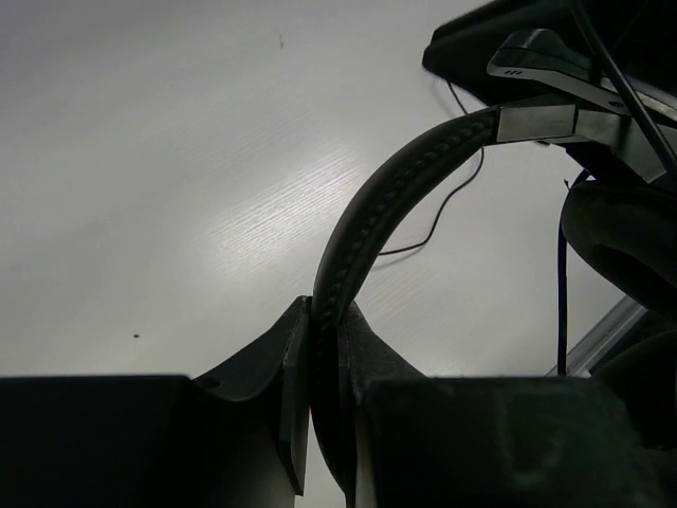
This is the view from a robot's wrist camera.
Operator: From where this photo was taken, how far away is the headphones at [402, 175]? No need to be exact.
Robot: 0.12m
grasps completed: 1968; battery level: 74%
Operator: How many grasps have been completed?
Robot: 1968 grasps
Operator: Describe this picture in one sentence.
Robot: Dark gripper jaws close around the curved black band of a pair of headphones above a pale, smooth surface.
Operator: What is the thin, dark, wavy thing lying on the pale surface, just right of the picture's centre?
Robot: A thin cable
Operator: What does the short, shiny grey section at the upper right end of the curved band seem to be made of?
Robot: Metal
